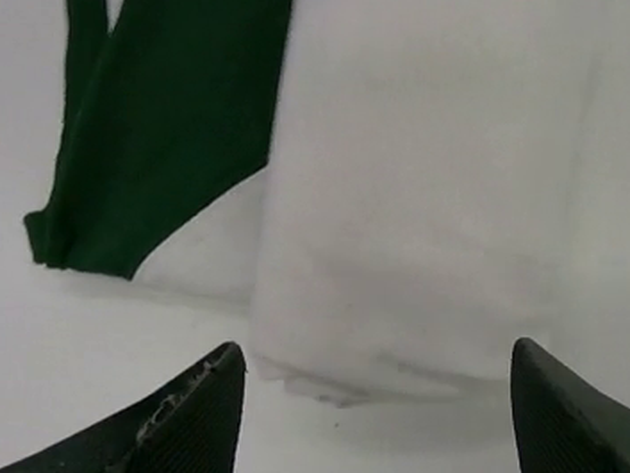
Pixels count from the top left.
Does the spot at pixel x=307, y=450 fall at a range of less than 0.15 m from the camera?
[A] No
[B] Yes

A

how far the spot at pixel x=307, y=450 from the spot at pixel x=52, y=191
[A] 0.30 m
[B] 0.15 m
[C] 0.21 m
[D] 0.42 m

B

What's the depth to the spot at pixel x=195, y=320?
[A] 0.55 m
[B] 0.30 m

B

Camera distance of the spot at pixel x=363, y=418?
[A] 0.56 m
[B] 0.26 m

B

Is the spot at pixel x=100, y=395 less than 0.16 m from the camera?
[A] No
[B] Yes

A

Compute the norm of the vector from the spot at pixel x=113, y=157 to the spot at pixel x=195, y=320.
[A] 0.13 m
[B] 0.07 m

B

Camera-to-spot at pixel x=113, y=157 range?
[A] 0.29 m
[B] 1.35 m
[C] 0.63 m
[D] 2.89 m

A

